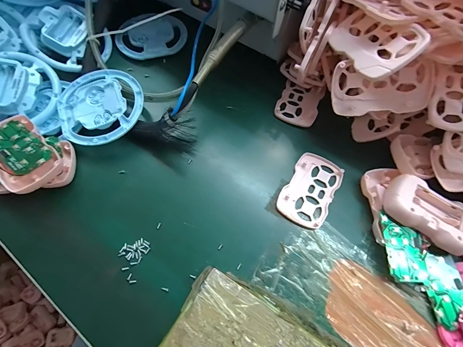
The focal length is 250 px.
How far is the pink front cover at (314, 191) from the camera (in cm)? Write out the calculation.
Opposite edges: (326, 159), (293, 222)
Physical size ≈ 8.3 cm
Size in the image = √((326 - 293)² + (222 - 159)²) = 71 px
Distance from the camera = focal length × physical size / size in the image = 250 × 8.3 / 71 = 29.2 cm
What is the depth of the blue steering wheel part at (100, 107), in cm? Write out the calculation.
Opposite edges: (57, 107), (143, 107)
Physical size ≈ 10.5 cm
Size in the image = 143 - 57 = 86 px
Distance from the camera = focal length × physical size / size in the image = 250 × 10.5 / 86 = 30.5 cm
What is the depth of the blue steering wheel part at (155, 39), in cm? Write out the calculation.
Opposite edges: (114, 42), (186, 29)
Physical size ≈ 11.0 cm
Size in the image = √((186 - 114)² + (42 - 29)²) = 73 px
Distance from the camera = focal length × physical size / size in the image = 250 × 11.0 / 73 = 37.7 cm
